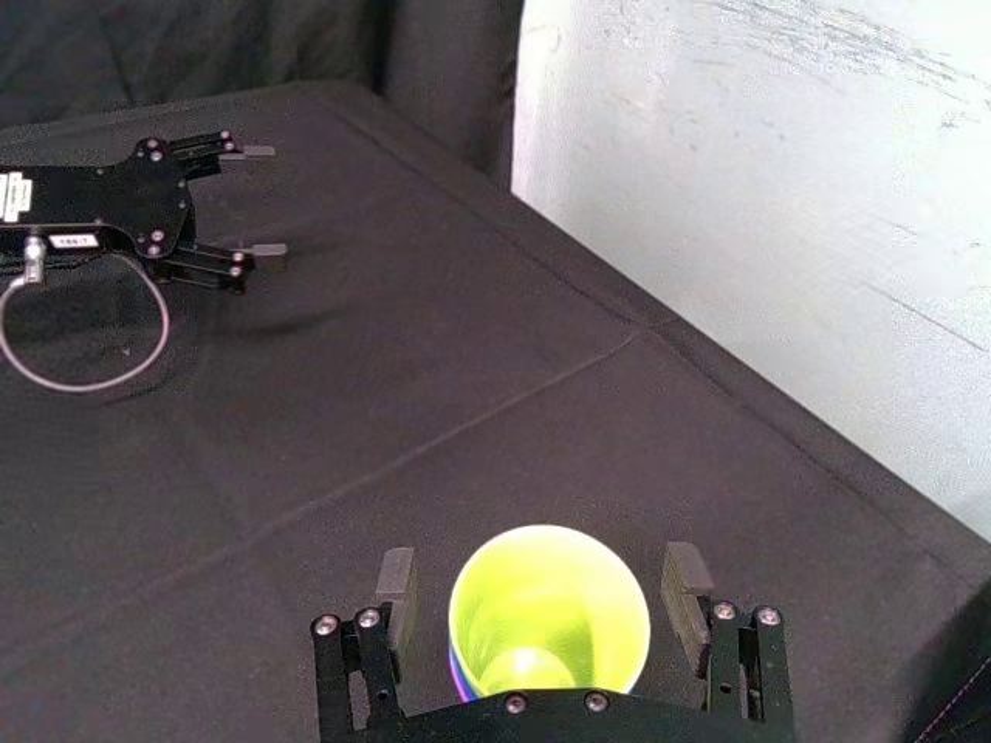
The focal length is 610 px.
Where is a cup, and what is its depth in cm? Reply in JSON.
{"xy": [545, 612], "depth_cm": 23.7}
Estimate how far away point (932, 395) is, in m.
0.584
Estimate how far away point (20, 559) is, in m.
0.303
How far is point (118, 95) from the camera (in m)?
0.666
